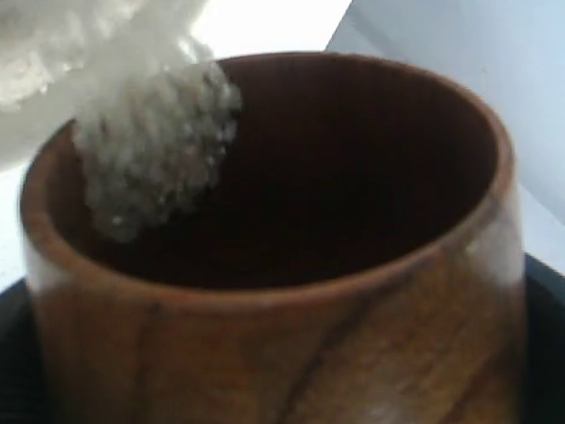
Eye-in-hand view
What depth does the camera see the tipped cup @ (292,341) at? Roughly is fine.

around 6 centimeters

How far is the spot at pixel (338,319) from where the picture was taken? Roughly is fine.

around 6 centimeters

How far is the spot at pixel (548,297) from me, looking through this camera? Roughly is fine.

around 9 centimeters

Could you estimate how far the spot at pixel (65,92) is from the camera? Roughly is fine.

around 15 centimeters

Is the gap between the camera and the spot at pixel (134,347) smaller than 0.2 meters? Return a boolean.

true

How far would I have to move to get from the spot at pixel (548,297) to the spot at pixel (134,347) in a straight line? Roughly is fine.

around 6 centimeters

